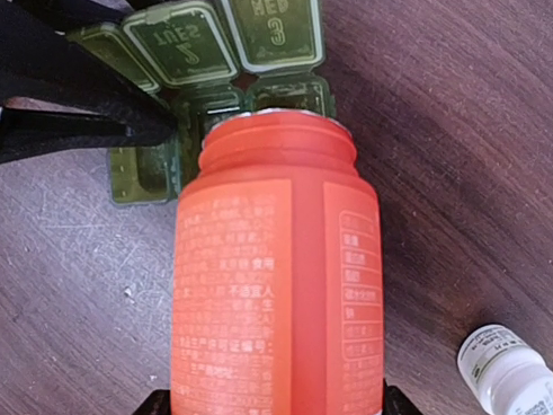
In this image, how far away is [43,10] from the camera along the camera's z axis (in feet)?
0.395

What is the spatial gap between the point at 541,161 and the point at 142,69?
0.164 m

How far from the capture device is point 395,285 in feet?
0.489

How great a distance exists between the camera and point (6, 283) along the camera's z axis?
17.4 centimetres

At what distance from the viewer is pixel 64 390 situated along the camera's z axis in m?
0.174

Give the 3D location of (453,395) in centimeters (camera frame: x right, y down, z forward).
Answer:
(8.2, 8.6, 14.9)

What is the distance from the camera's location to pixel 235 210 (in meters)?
0.077

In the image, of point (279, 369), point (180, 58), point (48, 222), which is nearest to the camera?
point (279, 369)

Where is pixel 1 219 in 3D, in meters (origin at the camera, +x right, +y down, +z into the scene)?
(-0.150, 0.007, 0.171)

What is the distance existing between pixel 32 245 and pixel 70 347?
5.7cm

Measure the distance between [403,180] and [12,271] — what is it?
0.661ft

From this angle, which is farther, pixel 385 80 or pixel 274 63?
pixel 385 80

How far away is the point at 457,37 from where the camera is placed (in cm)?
13.8

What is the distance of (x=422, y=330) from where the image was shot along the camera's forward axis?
14.9 cm

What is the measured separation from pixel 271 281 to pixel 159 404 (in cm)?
4.4

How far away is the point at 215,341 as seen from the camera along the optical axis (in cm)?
7.2

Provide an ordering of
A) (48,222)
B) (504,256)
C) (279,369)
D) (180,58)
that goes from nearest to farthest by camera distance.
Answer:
(279,369) → (180,58) → (504,256) → (48,222)

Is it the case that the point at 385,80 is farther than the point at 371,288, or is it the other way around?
the point at 385,80

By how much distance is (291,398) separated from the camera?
6.6 cm

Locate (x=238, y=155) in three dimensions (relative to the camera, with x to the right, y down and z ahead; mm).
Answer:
(-9, -12, 87)

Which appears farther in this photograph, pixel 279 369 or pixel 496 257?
pixel 496 257

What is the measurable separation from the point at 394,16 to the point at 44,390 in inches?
10.41

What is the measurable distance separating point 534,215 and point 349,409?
0.126 meters
